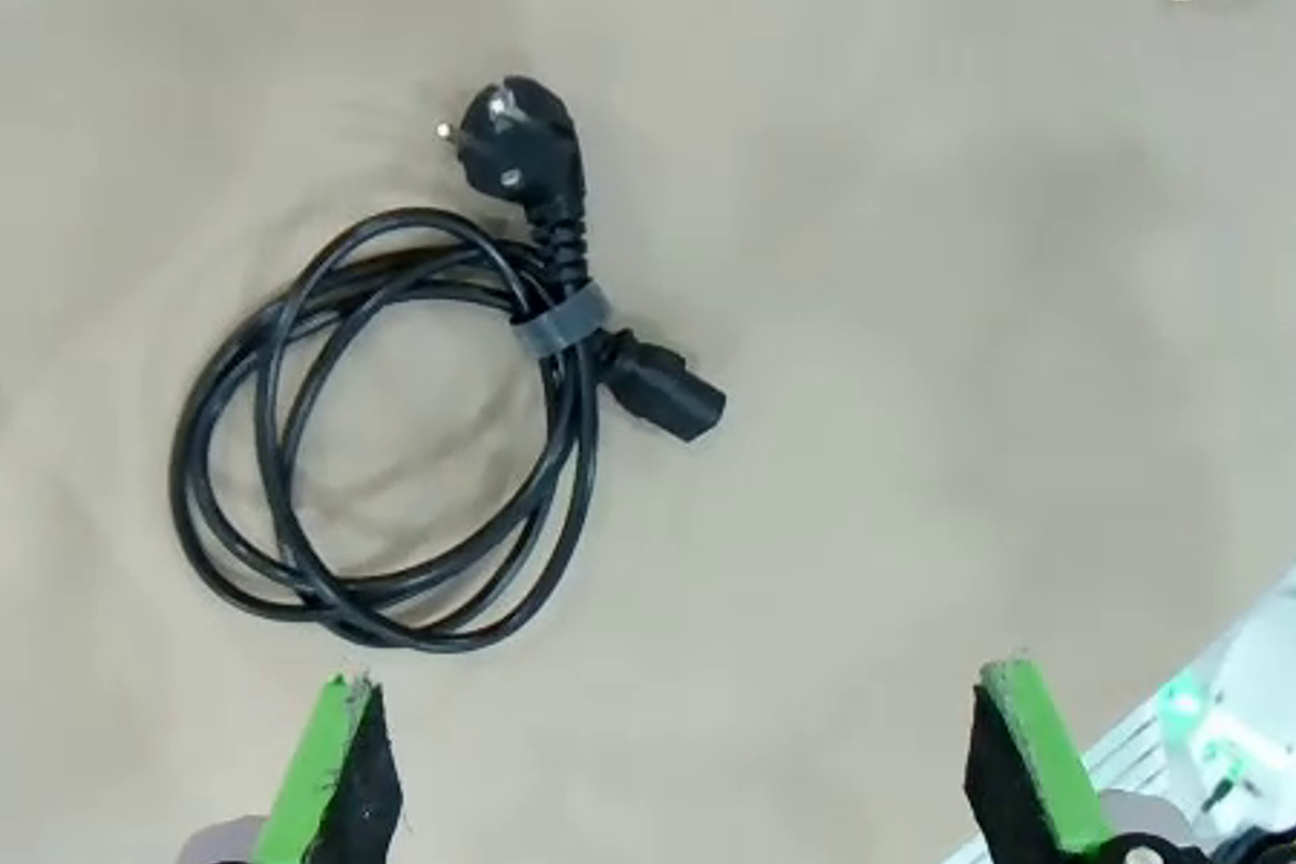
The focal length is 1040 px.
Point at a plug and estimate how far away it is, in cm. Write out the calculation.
Pixel: (649, 378)
Opposite edges: (606, 359), (719, 416)
Span in pixels = sqrt((719 - 606)^2 + (416 - 359)^2) = 127 px
Real span ≈ 4.2 cm
Depth = focal length * real span / span in pixels = 1040 * 4.2 / 127 = 34.4 cm
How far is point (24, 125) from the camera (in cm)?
25.9
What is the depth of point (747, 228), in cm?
35.7
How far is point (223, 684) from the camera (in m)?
0.316
